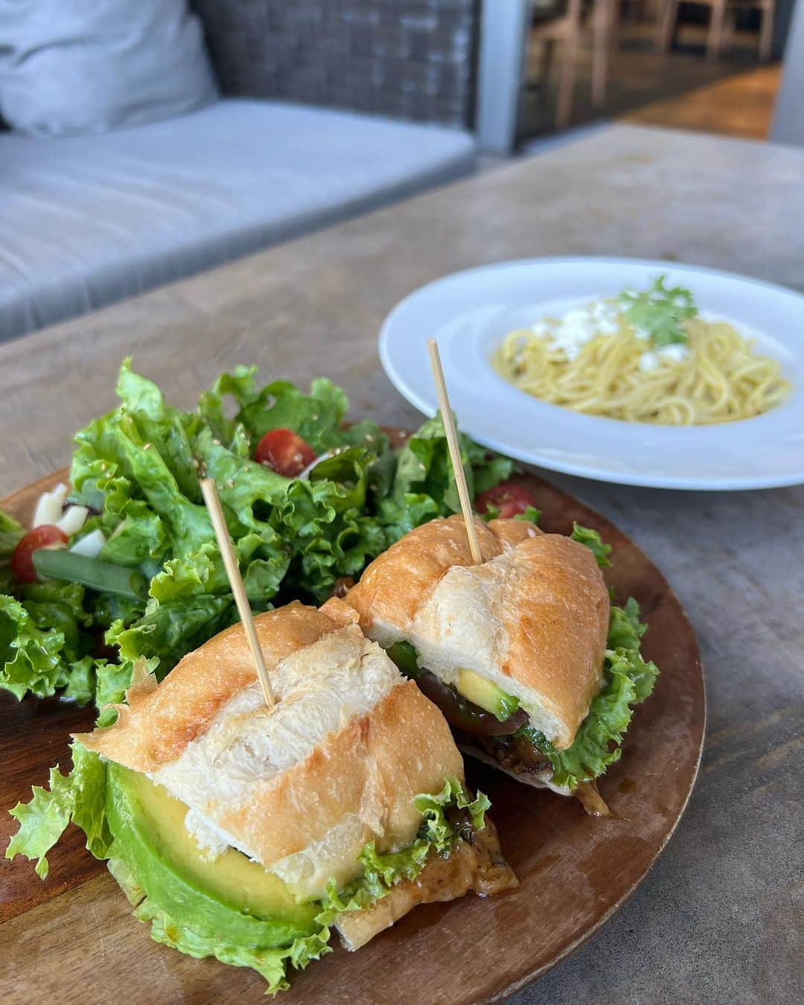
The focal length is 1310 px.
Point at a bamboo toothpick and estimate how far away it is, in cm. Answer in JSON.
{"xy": [237, 585], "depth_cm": 33.8}
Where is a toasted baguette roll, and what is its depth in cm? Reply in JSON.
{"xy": [289, 747], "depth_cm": 34.3}
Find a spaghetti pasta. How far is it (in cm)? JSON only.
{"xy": [645, 374], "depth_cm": 64.2}
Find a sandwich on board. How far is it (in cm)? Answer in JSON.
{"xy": [272, 796], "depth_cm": 33.4}
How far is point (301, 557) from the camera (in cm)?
45.0
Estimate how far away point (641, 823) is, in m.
0.361
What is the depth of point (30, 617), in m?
0.419
